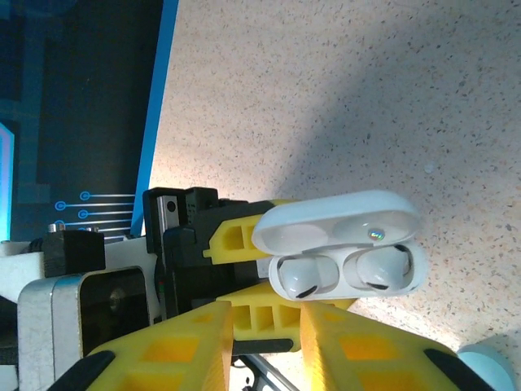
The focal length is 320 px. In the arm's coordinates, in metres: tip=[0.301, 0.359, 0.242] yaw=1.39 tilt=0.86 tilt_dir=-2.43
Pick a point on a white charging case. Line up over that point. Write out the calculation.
White charging case: pixel (339, 227)
Spot straight below the gripper: (330, 292)
Gap right in the picture ~ 0.007 m
Gap up in the picture ~ 0.026 m
Picture right, in the arm's axes = (cos(yaw), sin(yaw)) = (cos(1.39), sin(1.39)) = (0.180, 0.984)
Picture up, in the arm's axes = (-sin(yaw), cos(yaw)) = (-0.984, 0.180)
Move = gap right * picture right + gap up * picture up = 0.007 * (0.180, 0.984) + 0.026 * (-0.984, 0.180) = (-0.024, 0.012) m
Goal = tip + move = (0.301, 0.359) + (-0.024, 0.012) = (0.277, 0.371) m
Length of the move = sqrt((-0.024)**2 + 0.012**2) = 0.027 m
Already lined up (within 0.02 m)? 0.027 >= 0.02, so no
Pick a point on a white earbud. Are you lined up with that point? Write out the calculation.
White earbud: pixel (304, 276)
Spot straight below the gripper: (330, 292)
Gap right in the picture ~ -0.007 m
Gap up in the picture ~ 0.007 m
Picture right, in the arm's axes = (cos(yaw), sin(yaw)) = (cos(1.39), sin(1.39)) = (0.180, 0.984)
Picture up, in the arm's axes = (-sin(yaw), cos(yaw)) = (-0.984, 0.180)
Move = gap right * picture right + gap up * picture up = -0.007 * (0.180, 0.984) + 0.007 * (-0.984, 0.180) = (-0.008, -0.006) m
Goal = tip + move = (0.301, 0.359) + (-0.008, -0.006) = (0.293, 0.353) m
Length of the move = sqrt((-0.008)**2 + (-0.006)**2) = 0.010 m
Lined up (within 0.02 m)? 0.010 < 0.02, so yes
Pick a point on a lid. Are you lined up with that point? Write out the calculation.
Lid: pixel (375, 217)
Spot straight below the gripper: (330, 292)
Gap right in the picture ~ 0.019 m
Gap up in the picture ~ 0.029 m
Picture right, in the arm's axes = (cos(yaw), sin(yaw)) = (cos(1.39), sin(1.39)) = (0.180, 0.984)
Picture up, in the arm's axes = (-sin(yaw), cos(yaw)) = (-0.984, 0.180)
Move = gap right * picture right + gap up * picture up = 0.019 * (0.180, 0.984) + 0.029 * (-0.984, 0.180) = (-0.025, 0.024) m
Goal = tip + move = (0.301, 0.359) + (-0.025, 0.024) = (0.276, 0.383) m
Length of the move = sqrt((-0.025)**2 + 0.024**2) = 0.035 m
Lined up (within 0.02 m)? 0.035 >= 0.02, so no
